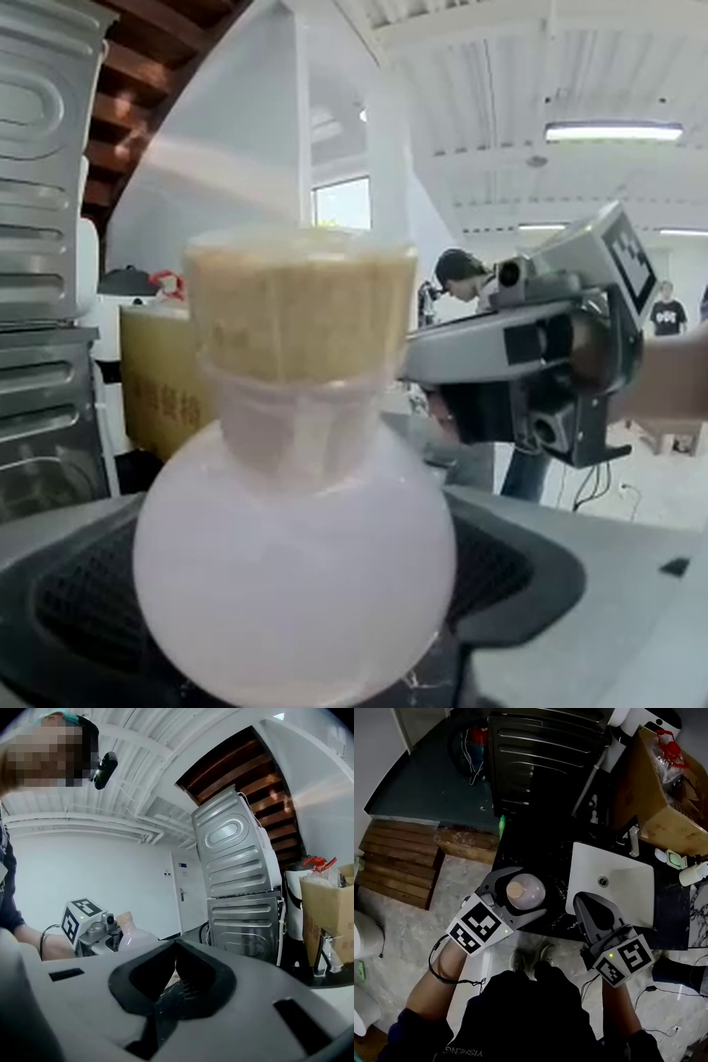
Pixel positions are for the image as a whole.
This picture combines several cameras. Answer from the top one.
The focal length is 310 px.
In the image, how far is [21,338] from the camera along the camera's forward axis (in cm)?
38.1

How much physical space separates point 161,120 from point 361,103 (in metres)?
1.447

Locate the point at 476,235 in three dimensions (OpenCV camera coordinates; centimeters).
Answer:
(270.1, -251.8, 643.2)

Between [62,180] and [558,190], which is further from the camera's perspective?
[558,190]

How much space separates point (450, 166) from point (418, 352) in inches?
158.55

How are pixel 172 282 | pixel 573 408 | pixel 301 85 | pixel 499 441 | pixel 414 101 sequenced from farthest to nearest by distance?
pixel 414 101
pixel 301 85
pixel 172 282
pixel 499 441
pixel 573 408

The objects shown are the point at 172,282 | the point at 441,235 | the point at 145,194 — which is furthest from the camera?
the point at 441,235

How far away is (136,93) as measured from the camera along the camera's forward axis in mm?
1050

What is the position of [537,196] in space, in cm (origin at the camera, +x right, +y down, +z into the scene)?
(300.5, -244.0, 441.4)

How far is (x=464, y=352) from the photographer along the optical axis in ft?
0.515

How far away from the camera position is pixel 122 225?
1659mm

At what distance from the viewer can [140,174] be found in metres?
1.509

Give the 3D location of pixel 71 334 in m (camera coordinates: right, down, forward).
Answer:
(-0.578, -0.039, 0.476)

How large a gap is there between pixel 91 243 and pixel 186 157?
1209 mm

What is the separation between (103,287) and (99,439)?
2.696ft

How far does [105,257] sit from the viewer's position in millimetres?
1792

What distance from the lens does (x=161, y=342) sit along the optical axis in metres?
0.702

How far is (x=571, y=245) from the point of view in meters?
0.190

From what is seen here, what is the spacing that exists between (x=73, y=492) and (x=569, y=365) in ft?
2.809

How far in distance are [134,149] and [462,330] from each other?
2.123 metres

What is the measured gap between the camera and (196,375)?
0.667m

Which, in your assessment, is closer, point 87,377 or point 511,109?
point 87,377
